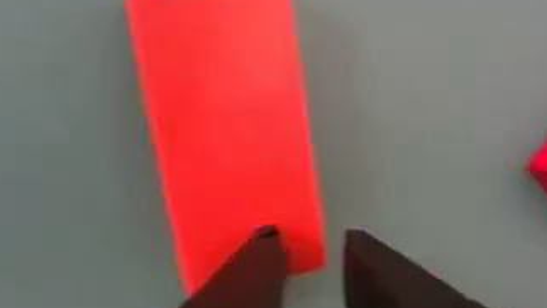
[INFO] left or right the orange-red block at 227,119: Left.
